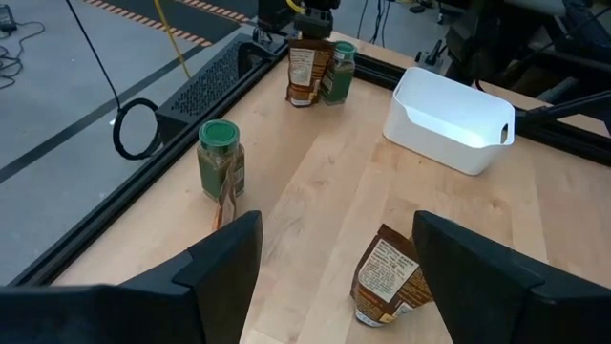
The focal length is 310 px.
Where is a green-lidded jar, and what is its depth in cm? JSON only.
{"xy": [220, 148], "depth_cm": 33.4}
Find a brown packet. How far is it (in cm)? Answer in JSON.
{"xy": [389, 291], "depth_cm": 29.9}
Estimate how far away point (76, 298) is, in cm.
3.5
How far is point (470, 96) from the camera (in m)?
0.555
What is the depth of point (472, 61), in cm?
56.7
